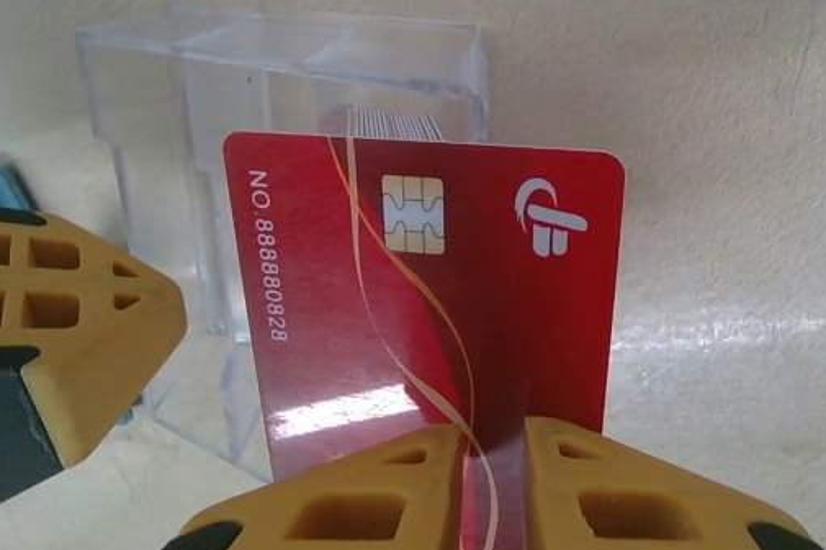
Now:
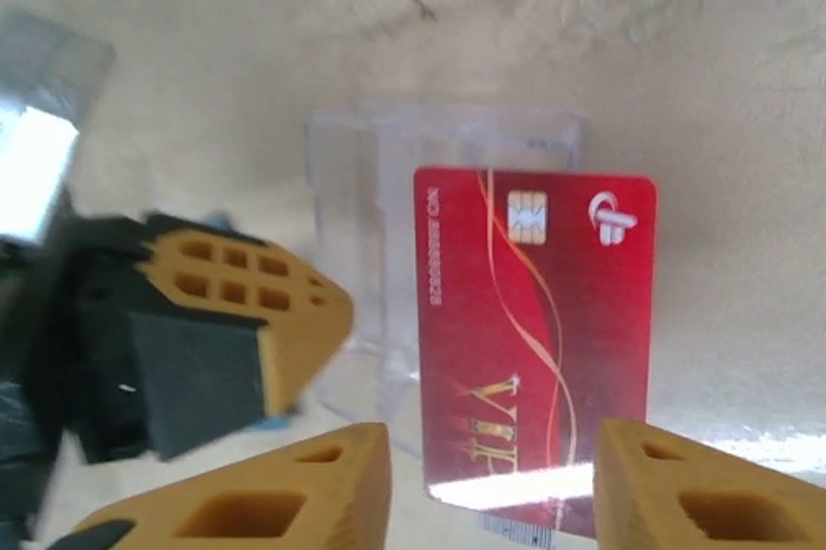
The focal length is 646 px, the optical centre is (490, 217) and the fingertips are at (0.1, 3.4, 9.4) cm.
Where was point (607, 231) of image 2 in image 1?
[544, 237]
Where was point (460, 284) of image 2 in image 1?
[314, 312]
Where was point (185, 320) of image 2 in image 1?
out of view
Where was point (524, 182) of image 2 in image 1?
[406, 160]
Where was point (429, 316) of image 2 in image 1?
[271, 357]
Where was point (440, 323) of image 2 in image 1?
[289, 366]
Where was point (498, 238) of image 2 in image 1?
[369, 243]
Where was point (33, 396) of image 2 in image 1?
out of view
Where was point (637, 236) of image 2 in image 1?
[589, 241]
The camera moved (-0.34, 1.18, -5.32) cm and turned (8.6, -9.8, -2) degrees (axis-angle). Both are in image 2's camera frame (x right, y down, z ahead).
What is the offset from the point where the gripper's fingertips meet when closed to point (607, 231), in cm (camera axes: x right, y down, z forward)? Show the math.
Match in image 1: (544, 237)
Lens distortion: small
With the camera's turn undone = (544, 237) rotated by (-8.6, 9.8, 2) degrees = (658, 342)
Parallax in y = 342 - 231 = 111 px
Pixels from centre = 342 - 217 = 125 px
Depth = (focal length · move down - pixels from centre · move ahead) / parallax = (646 · 1.18 - 125 · (-5.32)) / 111 = (762.28 - (-665)) / 111 = 1427.28 / 111 = 12.9 cm
Right of the camera = (x - centre x) · depth / focal length = (607 - 490) · 12.9 / 646 = 2.3 cm
Down from the camera = (y - centre y) · depth / focal length = (231 - 217) · 12.9 / 646 = 0.3 cm
Offset = (right, down, depth) - fingertips = (2.3, 0.3, 12.9) - (0.1, 3.4, 9.4) = (2.2, -3.1, 3.5) cm
Would the fingertips close on that exact spot? no
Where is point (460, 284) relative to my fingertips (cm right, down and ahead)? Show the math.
Match in image 1: (314, 312)
Lens distortion: small
With the camera's turn undone = (314, 312) rotated by (-8.6, 9.8, 2) degrees = (420, 405)
Parallax in y = 405 - 284 = 121 px
Pixels from centre = 405 - 217 = 188 px
Depth = (focal length · move down - pixels from centre · move ahead) / parallax = (646 · 1.18 - 188 · (-5.32)) / 121 = (762.28 - (-1000.16)) / 121 = 1762.44 / 121 = 14.6 cm
Right of the camera = (x - centre x) · depth / focal length = (460 - 490) · 14.6 / 646 = -0.7 cm
Down from the camera = (y - centre y) · depth / focal length = (284 - 217) · 14.6 / 646 = 1.5 cm
Offset = (right, down, depth) - fingertips = (-0.7, 1.5, 14.6) - (0.1, 3.4, 9.4) = (-0.8, -1.9, 5.2) cm
Would the fingertips close on that exact spot? no
